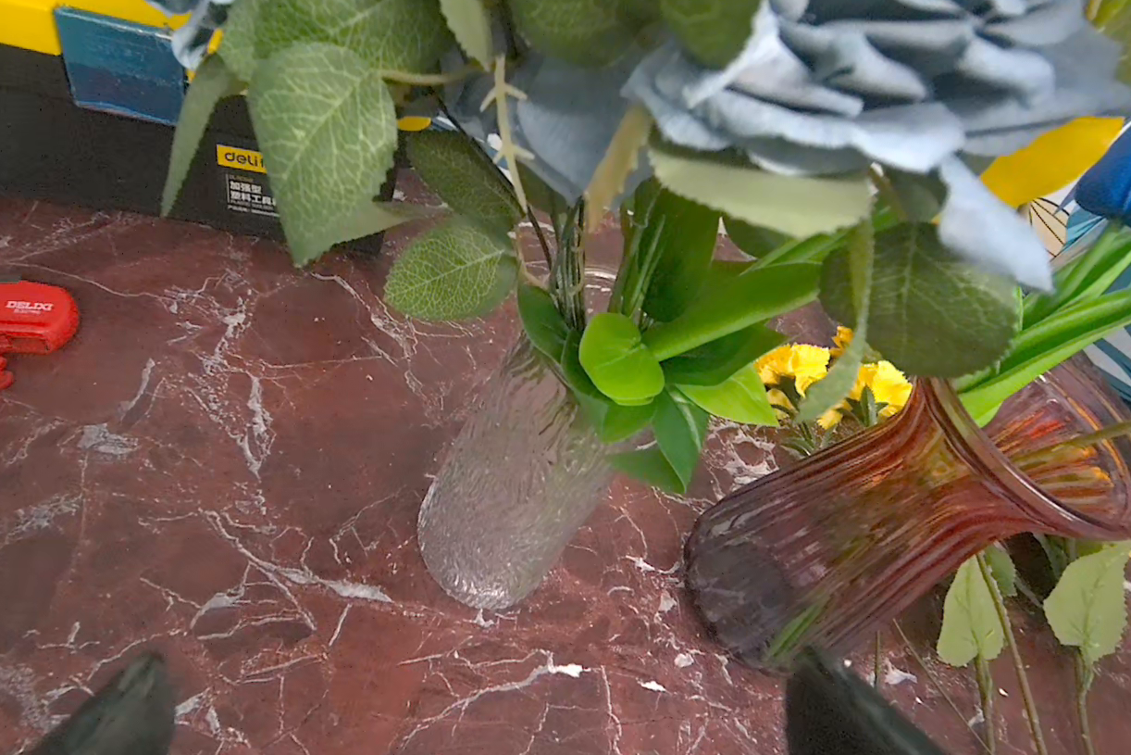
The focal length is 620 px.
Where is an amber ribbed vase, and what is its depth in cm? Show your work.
Position in the image: (829, 545)
Endpoints: (690, 588), (1051, 451)
Apparent span = √((1051 − 690)² + (588 − 451)²) = 386 px
True span ≈ 20.0 cm
Distance from the camera = focal length × true span / apparent span = 620 × 20.0 / 386 = 32.1 cm
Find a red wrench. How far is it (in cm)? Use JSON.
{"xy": [15, 317], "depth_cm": 37.2}
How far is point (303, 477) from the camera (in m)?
0.383
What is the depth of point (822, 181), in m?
0.083
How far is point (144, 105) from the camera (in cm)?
37.7
